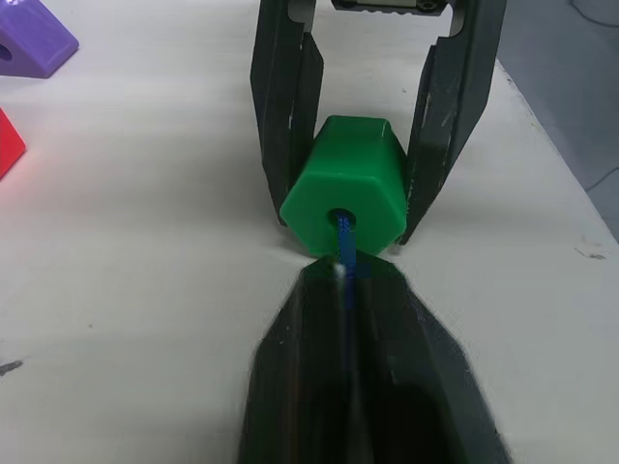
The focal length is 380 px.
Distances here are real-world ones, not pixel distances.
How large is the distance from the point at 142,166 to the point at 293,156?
6.1cm

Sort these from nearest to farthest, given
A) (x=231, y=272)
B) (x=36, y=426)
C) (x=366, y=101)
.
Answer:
(x=36, y=426)
(x=231, y=272)
(x=366, y=101)

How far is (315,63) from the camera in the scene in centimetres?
10.6

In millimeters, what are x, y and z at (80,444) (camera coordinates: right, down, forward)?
(-47, 44, 77)

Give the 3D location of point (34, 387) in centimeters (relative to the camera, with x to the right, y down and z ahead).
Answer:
(-6.2, 3.5, 8.4)

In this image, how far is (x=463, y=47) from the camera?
88mm

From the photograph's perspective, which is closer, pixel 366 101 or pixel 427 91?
pixel 427 91

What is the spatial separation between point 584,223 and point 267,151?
103 millimetres

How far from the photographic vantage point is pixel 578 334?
9.6 centimetres

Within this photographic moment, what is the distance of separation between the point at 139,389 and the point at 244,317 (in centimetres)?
2.8

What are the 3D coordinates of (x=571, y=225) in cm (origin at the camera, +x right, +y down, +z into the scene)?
(8.3, -0.2, 12.0)

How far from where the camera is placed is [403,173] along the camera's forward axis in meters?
0.102

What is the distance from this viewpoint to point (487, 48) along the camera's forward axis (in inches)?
3.50

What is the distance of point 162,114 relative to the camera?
0.150 m

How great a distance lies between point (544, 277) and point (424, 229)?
1.40 inches

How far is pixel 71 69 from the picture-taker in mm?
170

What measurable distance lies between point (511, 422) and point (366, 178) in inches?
2.46

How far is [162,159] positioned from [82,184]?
2.6 centimetres

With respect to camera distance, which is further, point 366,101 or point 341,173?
point 366,101

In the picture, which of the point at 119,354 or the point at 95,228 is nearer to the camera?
the point at 119,354

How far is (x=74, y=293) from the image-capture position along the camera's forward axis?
3.90 inches

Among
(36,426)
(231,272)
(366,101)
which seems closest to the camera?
(36,426)

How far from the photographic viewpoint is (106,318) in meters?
0.095
